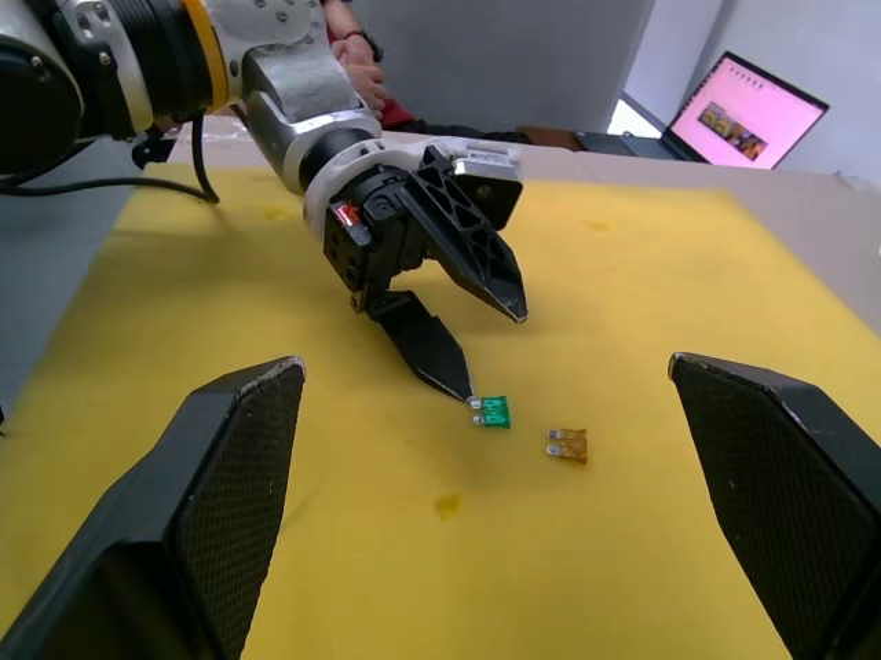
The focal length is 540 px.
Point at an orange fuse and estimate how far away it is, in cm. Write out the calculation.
Pixel: (567, 444)
Opposite edges: (547, 447), (587, 447)
Apparent size = 587 − 547 = 40 px
Real size ≈ 1.9 cm
Distance from the camera = focal length × real size / apparent size = 540 × 1.9 / 40 = 25.6 cm
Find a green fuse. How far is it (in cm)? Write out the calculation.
Pixel: (492, 410)
Opposite edges: (474, 412), (510, 412)
Apparent size = 510 − 474 = 36 px
Real size ≈ 1.7 cm
Distance from the camera = focal length × real size / apparent size = 540 × 1.7 / 36 = 25.5 cm
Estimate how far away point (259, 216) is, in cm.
35.6
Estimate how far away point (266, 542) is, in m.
0.08
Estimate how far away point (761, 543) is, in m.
0.08
